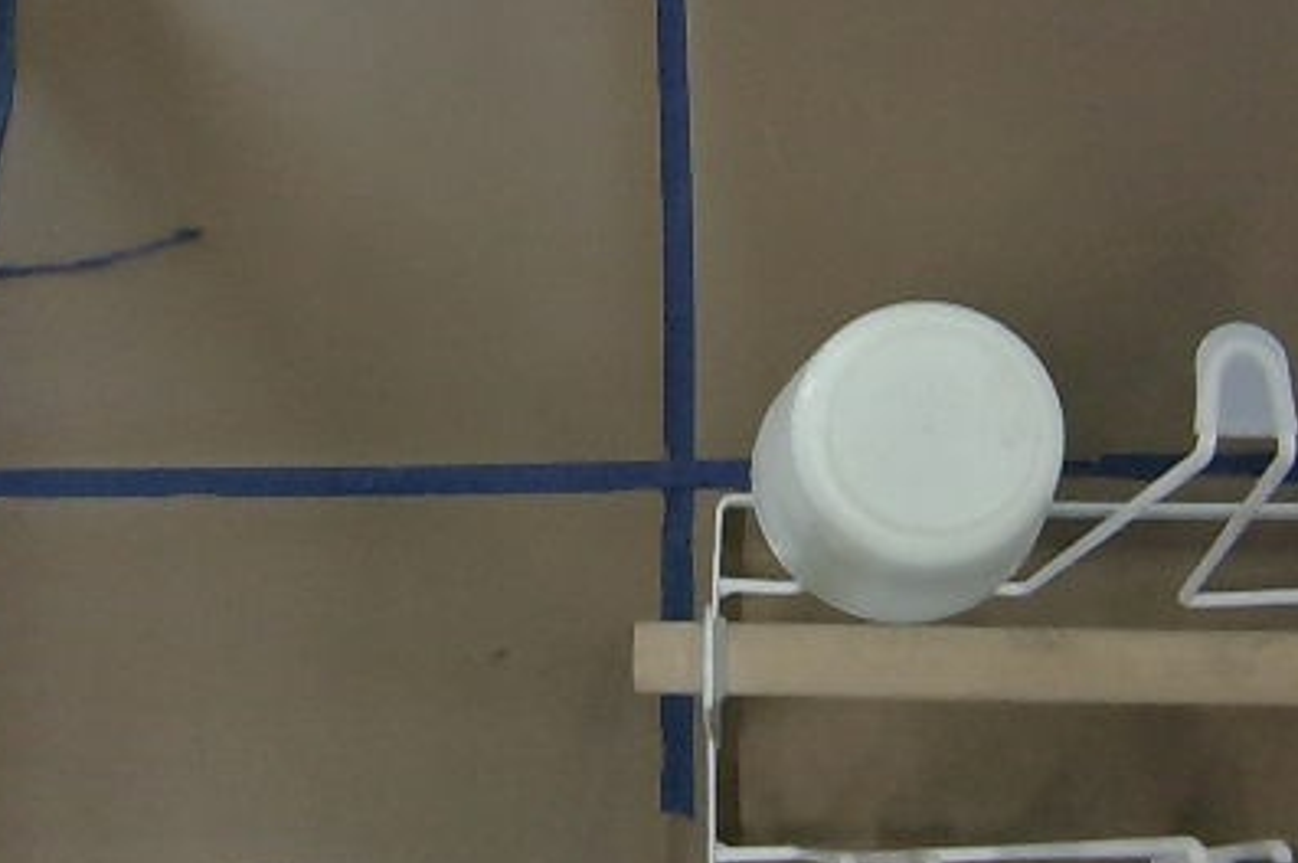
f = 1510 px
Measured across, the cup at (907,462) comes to 8cm.
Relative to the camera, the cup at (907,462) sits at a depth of 35cm.
